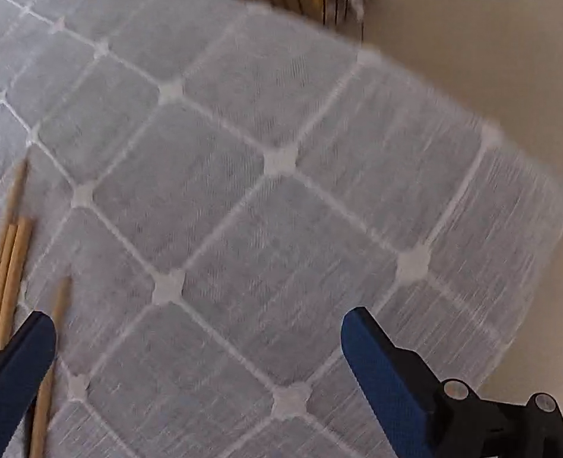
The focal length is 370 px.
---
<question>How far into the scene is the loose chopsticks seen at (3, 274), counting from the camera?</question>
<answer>around 16.5 centimetres</answer>
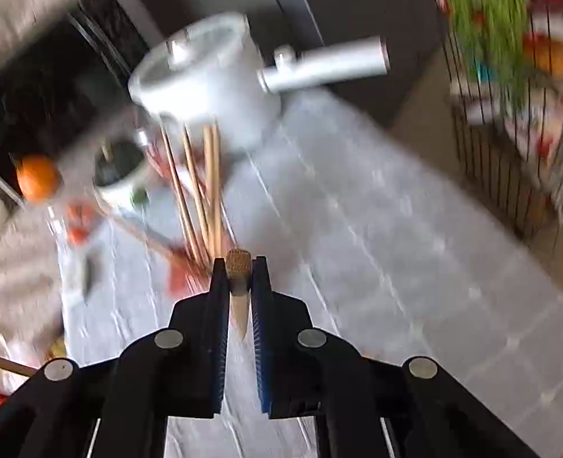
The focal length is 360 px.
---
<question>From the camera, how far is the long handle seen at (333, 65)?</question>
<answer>around 48.9 centimetres</answer>
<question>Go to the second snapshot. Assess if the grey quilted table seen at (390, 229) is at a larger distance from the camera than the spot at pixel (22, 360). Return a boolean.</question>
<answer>false</answer>
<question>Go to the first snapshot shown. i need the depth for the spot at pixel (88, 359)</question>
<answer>around 15.1 centimetres</answer>
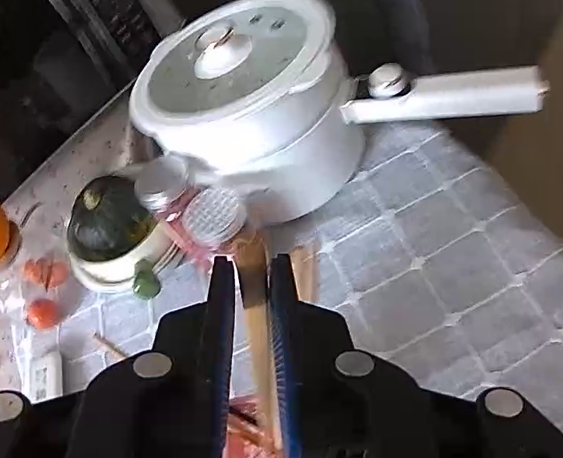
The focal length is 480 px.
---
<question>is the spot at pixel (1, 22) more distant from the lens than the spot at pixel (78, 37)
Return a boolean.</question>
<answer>false</answer>
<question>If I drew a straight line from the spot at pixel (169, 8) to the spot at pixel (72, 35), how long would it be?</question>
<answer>around 40.6 centimetres</answer>
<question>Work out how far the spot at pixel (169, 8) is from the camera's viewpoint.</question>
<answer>around 90.6 centimetres</answer>
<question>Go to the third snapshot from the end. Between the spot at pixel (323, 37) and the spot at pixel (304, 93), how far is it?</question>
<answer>around 3.7 centimetres</answer>
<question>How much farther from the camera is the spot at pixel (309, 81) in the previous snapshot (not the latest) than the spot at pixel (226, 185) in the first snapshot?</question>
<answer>36.2 centimetres</answer>
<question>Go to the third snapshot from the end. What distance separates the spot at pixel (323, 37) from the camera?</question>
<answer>around 16.8 centimetres</answer>
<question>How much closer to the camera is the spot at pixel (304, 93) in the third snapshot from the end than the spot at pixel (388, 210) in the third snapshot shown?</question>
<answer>35.1 centimetres</answer>
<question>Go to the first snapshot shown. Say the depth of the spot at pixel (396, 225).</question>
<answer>around 14.5 centimetres</answer>
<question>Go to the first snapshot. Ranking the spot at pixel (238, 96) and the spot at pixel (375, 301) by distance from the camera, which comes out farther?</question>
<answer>the spot at pixel (238, 96)</answer>
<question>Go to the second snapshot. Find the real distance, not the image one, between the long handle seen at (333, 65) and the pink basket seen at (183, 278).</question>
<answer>around 36.9 centimetres</answer>
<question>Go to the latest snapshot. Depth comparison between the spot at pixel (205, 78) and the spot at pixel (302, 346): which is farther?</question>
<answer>the spot at pixel (205, 78)</answer>
